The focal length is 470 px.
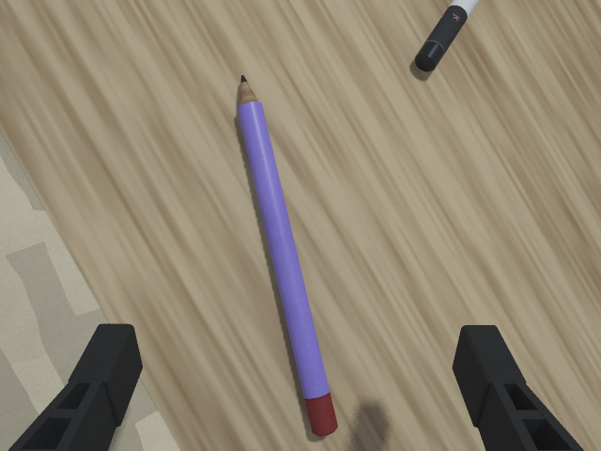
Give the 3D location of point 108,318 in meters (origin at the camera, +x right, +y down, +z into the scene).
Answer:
(-0.068, 0.033, 0.167)

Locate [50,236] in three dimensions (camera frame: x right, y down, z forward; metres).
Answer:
(-0.089, 0.004, 0.168)

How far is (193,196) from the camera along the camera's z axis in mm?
179

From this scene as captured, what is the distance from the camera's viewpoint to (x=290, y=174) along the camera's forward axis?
187 millimetres

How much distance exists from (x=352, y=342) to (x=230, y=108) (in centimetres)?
10.4

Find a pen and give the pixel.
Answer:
(286, 264)

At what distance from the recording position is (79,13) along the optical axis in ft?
0.589

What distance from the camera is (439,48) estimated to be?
19.6 centimetres

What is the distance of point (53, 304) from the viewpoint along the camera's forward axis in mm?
165

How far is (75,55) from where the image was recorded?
17.7 centimetres

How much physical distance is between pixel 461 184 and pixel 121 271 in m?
0.141

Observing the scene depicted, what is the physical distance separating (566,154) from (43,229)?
0.220m

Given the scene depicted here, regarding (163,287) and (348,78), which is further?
(348,78)

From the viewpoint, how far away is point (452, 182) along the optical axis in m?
0.200

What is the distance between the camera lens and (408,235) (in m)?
0.193

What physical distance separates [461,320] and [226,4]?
0.161 meters

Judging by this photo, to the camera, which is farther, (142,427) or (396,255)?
(396,255)
